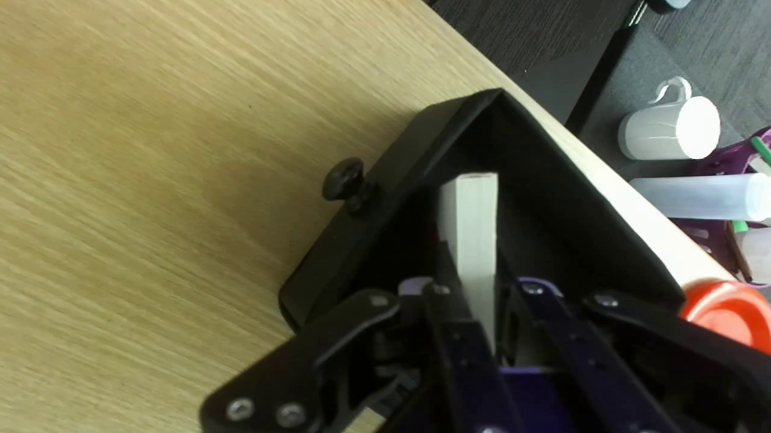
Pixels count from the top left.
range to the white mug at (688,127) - 52.9 centimetres
